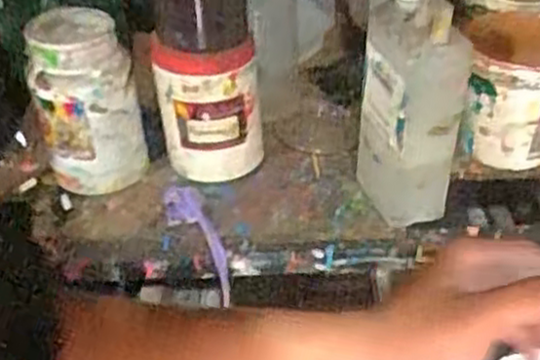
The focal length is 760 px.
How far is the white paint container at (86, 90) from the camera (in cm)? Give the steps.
Opposite edges: (67, 6), (102, 195)
Real span ~ 19.2 cm
Span in the image = sqrt((102 - 67)**2 + (195 - 6)**2) = 192 px
Depth = focal length * real span / span in the image = 760 * 19.2 / 192 = 76.0 cm
